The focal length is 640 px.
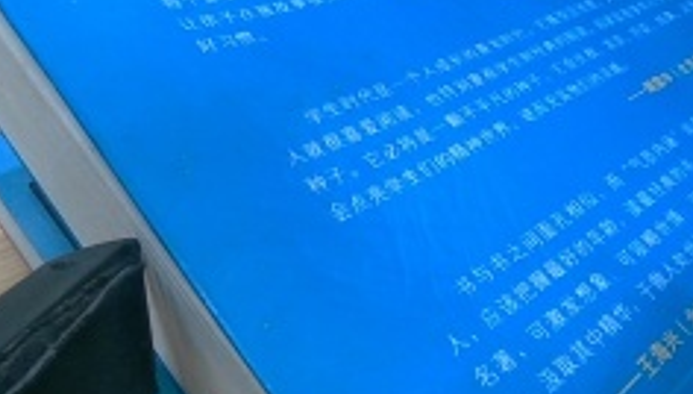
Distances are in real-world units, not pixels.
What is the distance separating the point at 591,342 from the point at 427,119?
0.042m

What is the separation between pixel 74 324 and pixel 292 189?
3.2 cm

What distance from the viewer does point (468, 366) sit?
76 mm

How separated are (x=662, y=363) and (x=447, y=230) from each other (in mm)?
34

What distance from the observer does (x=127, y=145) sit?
89mm

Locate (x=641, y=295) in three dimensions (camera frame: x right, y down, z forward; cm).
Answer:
(4.2, 1.4, 8.7)

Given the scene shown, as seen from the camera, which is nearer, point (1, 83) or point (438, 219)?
point (438, 219)

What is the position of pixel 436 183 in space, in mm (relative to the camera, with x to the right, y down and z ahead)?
(13, -2, 93)

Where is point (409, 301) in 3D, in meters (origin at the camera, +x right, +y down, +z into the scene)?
(0.008, 0.013, 0.080)

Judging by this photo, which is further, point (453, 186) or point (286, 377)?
point (453, 186)

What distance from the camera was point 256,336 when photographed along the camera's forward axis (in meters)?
0.075

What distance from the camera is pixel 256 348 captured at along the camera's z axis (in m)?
0.074

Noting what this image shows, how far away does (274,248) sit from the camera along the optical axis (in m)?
0.083

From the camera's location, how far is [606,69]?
0.124 m

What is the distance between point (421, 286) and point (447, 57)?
0.049 metres

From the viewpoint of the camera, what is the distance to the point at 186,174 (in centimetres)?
8.7

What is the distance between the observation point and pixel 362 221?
3.41 inches

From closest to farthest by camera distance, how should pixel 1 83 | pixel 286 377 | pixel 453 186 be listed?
pixel 286 377, pixel 453 186, pixel 1 83

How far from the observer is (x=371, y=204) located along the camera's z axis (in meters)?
0.089

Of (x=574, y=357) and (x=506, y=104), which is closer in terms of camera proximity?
(x=574, y=357)

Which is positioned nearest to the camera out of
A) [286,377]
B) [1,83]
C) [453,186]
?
[286,377]
